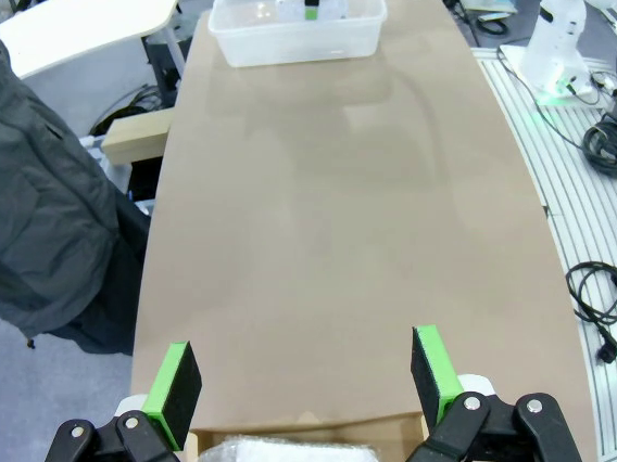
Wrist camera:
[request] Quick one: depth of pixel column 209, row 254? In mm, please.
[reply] 533 millimetres
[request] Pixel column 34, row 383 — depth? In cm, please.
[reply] 130.4 centimetres
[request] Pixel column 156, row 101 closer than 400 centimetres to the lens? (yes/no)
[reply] yes
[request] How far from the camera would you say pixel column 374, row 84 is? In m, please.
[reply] 0.678 metres
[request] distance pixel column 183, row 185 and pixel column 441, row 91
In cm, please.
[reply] 47.9 centimetres
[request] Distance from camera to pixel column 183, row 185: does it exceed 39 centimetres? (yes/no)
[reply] yes
